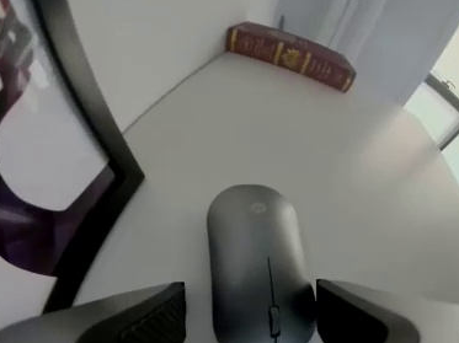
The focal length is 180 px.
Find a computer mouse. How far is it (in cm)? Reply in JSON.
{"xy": [262, 291], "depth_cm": 9.7}
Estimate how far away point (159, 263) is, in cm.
11.0
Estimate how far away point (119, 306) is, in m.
0.06
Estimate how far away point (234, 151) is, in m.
0.18
